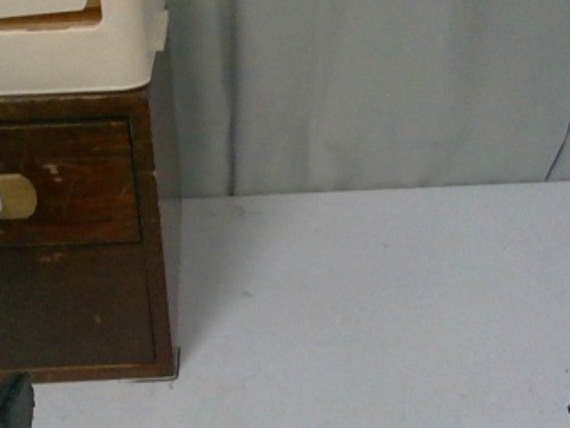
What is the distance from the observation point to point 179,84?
0.625 meters

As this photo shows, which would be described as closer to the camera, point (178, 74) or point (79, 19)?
point (79, 19)

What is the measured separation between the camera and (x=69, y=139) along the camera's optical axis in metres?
0.376

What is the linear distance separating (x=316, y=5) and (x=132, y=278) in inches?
12.02

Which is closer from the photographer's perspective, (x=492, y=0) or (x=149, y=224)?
(x=149, y=224)

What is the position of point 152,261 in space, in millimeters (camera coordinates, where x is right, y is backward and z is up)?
(-85, -424, -31)

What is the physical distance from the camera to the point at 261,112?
0.642 meters

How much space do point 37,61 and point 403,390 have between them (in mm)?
328

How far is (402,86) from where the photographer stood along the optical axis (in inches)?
25.43

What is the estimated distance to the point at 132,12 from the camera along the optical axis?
354mm

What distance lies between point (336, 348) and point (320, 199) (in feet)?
0.805

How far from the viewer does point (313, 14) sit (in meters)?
0.596

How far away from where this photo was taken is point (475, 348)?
522 millimetres

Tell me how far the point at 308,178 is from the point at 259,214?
2.50 inches

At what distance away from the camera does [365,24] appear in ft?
1.995

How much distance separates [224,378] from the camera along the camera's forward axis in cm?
47.9

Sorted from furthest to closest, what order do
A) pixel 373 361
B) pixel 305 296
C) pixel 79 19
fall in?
pixel 305 296 > pixel 373 361 > pixel 79 19

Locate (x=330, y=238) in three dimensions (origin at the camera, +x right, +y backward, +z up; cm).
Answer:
(4.3, -66.3, -2.4)

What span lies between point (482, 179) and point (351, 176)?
0.455 feet

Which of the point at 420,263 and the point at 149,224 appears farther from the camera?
the point at 420,263

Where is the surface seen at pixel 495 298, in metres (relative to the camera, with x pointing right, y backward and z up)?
(0.178, -0.582, -0.072)

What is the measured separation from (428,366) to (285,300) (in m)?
0.132

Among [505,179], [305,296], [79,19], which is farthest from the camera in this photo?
[505,179]
